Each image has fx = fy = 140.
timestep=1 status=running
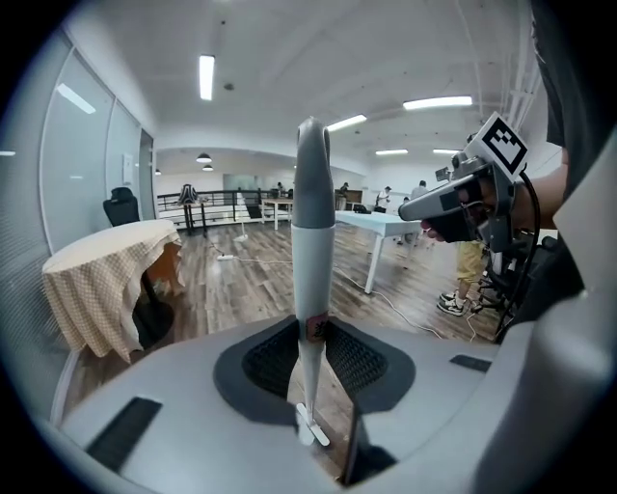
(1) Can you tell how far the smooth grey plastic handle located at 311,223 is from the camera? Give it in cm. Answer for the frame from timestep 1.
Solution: approximately 8 cm
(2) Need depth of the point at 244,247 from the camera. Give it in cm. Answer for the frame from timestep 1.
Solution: approximately 237 cm
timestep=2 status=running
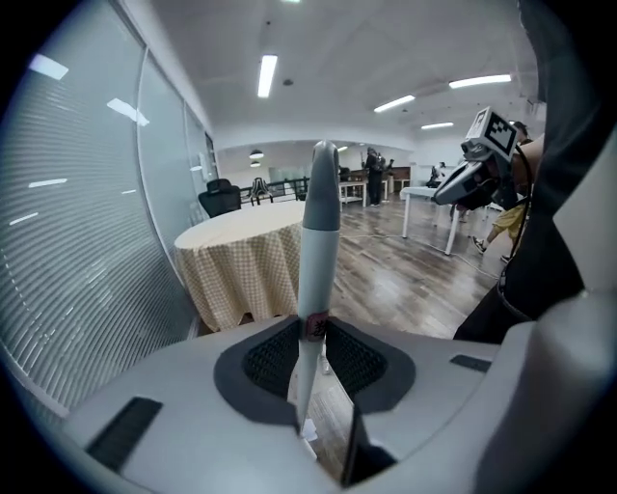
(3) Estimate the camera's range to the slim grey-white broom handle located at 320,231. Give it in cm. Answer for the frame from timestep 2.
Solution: approximately 8 cm
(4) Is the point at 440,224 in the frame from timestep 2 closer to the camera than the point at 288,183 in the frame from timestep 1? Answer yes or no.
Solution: yes
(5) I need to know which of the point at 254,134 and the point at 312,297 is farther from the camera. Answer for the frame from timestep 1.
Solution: the point at 254,134
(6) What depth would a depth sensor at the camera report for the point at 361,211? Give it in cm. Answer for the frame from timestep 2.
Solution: approximately 374 cm
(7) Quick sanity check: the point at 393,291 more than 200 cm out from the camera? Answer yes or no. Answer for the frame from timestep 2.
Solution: no
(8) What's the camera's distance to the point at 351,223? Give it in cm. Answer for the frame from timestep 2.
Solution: approximately 291 cm
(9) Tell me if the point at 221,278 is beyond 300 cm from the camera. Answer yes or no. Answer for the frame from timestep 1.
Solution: no
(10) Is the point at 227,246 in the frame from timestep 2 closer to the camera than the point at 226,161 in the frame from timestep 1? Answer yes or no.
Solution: yes
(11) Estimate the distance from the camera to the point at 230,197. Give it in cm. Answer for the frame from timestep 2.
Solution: approximately 152 cm
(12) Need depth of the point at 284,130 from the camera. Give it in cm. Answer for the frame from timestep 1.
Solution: approximately 363 cm
